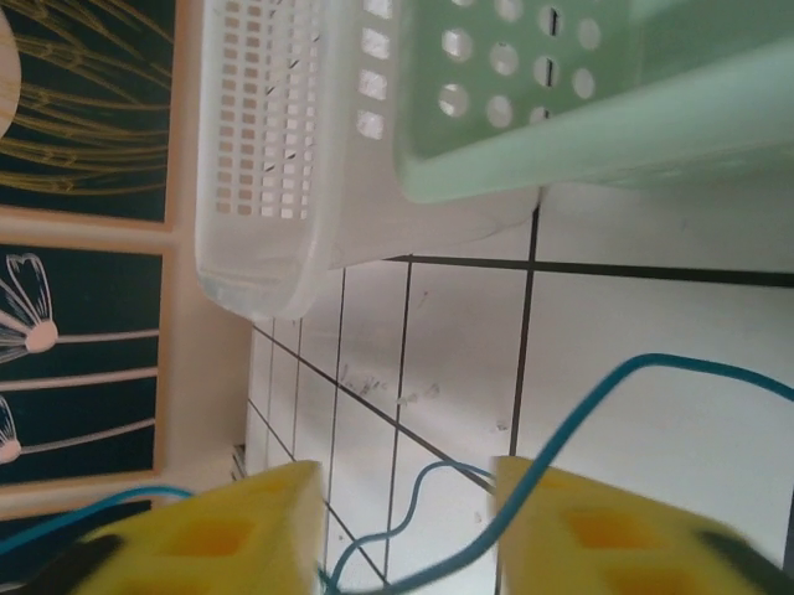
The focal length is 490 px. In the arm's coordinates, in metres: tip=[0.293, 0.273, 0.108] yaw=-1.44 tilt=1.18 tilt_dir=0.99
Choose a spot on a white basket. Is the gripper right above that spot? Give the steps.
White basket: pixel (261, 251)
Spot straight below the gripper: (706, 448)
Error right in the picture ≈ -0.239 m
Error up in the picture ≈ 0.114 m
Picture right, in the arm's axes = (cos(yaw), sin(yaw)) = (cos(-1.44), sin(-1.44)) = (0.130, -0.991)
Picture up, in the arm's axes = (-sin(yaw), cos(yaw)) = (0.991, 0.130)
Move = error right × picture right + error up × picture up = -0.239 × (0.130, -0.991) + 0.114 × (0.991, 0.130) = (0.082, 0.252) m
Goal = tip + move = (0.293, 0.273) + (0.082, 0.252) = (0.375, 0.525) m
Length of the move = √(0.082² + 0.252²) = 0.265 m
Lined up (within 0.02 m)? 0.265 ≥ 0.02, so no
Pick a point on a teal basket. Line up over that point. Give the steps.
Teal basket: pixel (635, 93)
Spot straight below the gripper: (706, 448)
Error right in the picture ≈ 0.047 m, after correcting for the viewing angle (in raw pixels, the point is left of the landing spot)
Error up in the picture ≈ 0.057 m
Picture right, in the arm's axes = (cos(yaw), sin(yaw)) = (cos(-1.44), sin(-1.44)) = (0.130, -0.991)
Picture up, in the arm's axes = (-sin(yaw), cos(yaw)) = (0.991, 0.130)
Move = error right × picture right + error up × picture up = 0.047 × (0.130, -0.991) + 0.057 × (0.991, 0.130) = (0.063, -0.039) m
Goal = tip + move = (0.293, 0.273) + (0.063, -0.039) = (0.356, 0.234) m
Length of the move = √(0.063² + (-0.039)²) = 0.074 m
Lined up before the move (within 0.02 m)? 0.074 ≥ 0.02, so no
